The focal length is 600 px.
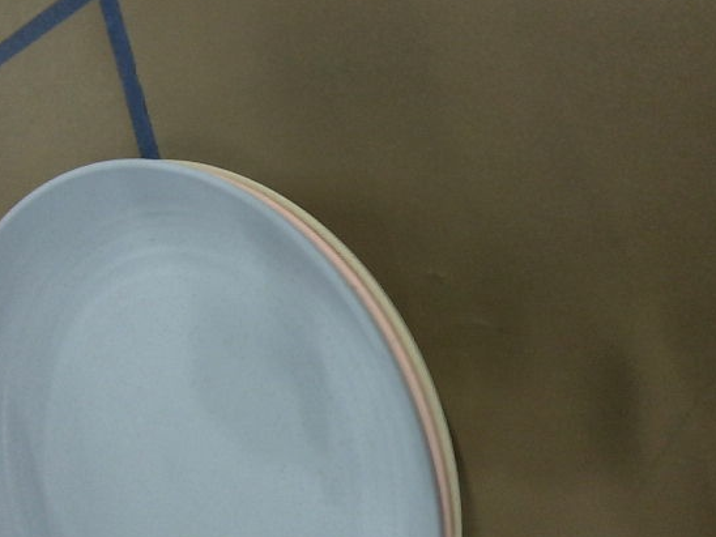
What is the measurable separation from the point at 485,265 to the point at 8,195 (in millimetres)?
233

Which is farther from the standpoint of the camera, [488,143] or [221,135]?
[221,135]

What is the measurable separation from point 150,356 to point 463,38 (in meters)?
0.164

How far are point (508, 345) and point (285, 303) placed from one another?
0.244 feet

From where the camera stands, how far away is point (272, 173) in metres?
0.225

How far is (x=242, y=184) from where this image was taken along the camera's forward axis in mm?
193

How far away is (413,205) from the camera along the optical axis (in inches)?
7.95

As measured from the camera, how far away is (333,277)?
0.186 m

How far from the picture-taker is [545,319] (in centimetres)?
18.7

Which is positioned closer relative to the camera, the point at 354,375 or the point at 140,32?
the point at 354,375

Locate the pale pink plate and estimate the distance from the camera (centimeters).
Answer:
[414, 387], 17.6 centimeters

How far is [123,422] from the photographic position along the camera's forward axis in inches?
9.75

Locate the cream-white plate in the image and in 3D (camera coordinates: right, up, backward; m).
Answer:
(450, 478), at (0.026, -0.060, -0.174)

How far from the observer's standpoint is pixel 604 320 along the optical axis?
18.0 centimetres

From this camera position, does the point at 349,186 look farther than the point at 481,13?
Yes

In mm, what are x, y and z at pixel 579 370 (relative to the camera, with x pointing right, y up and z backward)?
(67, -31, -183)

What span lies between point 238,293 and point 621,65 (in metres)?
0.142

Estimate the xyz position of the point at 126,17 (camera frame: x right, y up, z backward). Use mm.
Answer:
(-97, 105, -250)

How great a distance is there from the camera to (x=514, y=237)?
18.9 cm
